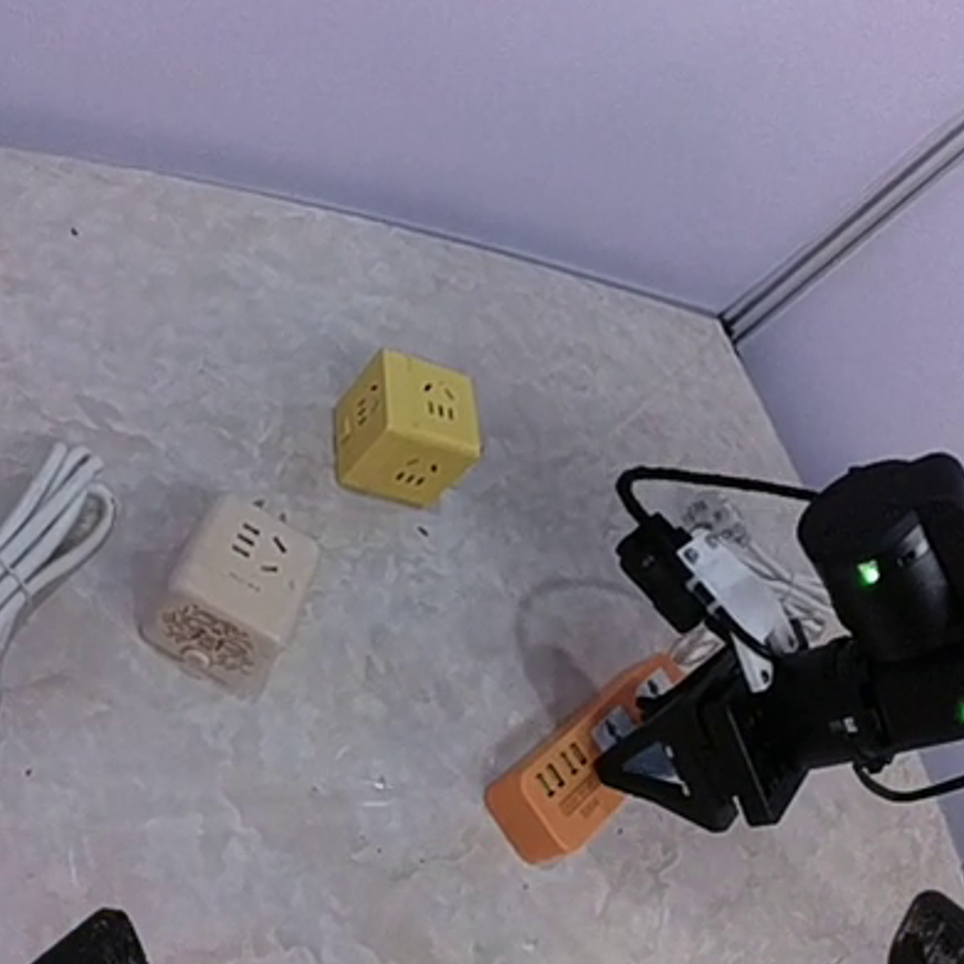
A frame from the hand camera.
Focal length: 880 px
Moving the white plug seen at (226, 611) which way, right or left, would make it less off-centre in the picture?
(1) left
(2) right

2

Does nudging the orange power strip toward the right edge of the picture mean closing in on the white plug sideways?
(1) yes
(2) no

2

